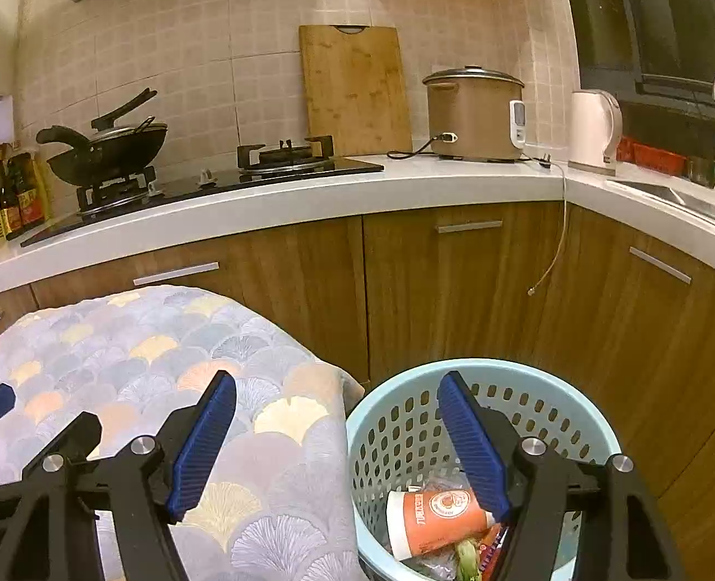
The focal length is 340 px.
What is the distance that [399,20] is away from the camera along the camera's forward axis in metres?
0.861

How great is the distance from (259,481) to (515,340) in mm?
725

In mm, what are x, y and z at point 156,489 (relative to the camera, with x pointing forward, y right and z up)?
(60, -47, -47)

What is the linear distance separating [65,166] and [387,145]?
87.9 cm

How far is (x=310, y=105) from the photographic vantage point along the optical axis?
2.880ft

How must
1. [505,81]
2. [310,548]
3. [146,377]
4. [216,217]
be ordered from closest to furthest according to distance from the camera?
[310,548] → [146,377] → [216,217] → [505,81]

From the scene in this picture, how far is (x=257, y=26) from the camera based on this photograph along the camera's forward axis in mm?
763

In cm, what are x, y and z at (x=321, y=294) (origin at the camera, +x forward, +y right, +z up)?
(55.8, -5.9, -0.7)

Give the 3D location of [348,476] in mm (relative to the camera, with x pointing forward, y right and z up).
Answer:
(206, -5, -126)

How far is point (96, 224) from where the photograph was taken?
426 mm

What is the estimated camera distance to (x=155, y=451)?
0.068 meters

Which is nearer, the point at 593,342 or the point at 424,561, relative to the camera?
the point at 424,561

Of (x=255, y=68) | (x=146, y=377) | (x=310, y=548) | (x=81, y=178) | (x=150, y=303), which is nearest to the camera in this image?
(x=310, y=548)

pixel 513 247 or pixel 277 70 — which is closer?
pixel 513 247

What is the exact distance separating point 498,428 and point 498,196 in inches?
22.33

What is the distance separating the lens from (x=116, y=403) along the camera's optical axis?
0.786 feet

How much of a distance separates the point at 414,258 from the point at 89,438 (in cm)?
53.5

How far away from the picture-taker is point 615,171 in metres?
0.735

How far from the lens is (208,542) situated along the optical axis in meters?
0.146

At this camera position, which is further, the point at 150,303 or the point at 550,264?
the point at 550,264

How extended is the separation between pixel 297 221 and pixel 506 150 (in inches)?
22.55

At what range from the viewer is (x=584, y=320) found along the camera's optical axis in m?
0.613

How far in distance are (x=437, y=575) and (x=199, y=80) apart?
48.01 inches
